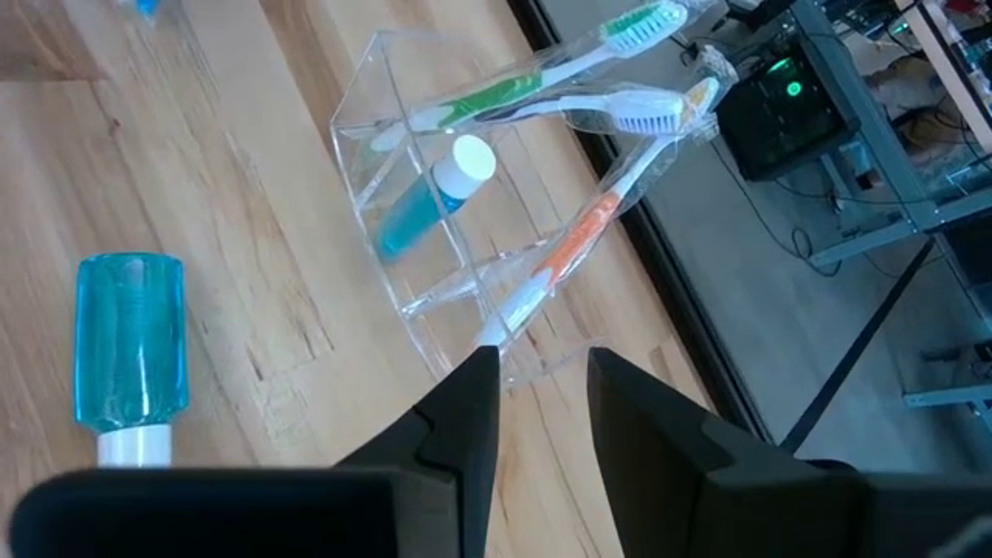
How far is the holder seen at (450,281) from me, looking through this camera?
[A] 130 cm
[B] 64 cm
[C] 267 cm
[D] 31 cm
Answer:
D
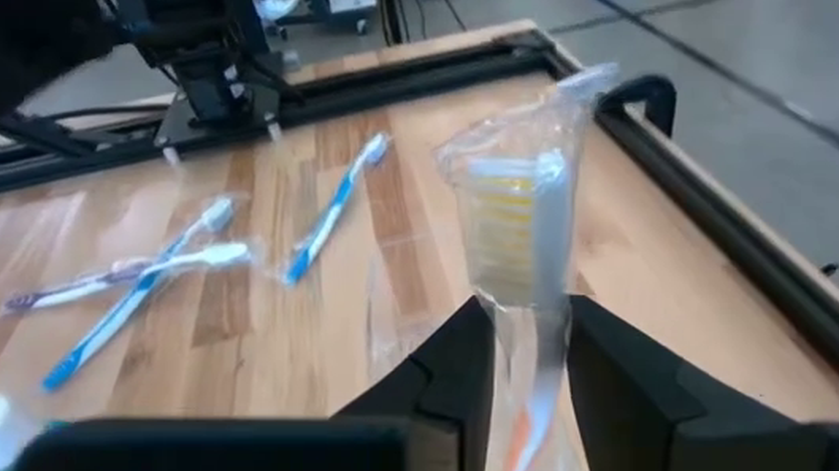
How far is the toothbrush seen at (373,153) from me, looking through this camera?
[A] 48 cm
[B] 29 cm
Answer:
A
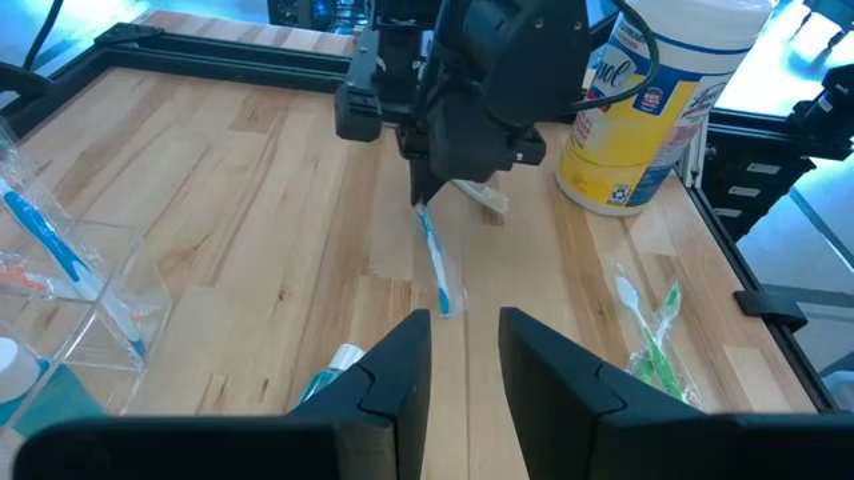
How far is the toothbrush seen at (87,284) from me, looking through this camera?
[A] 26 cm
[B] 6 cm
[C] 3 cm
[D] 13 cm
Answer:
A
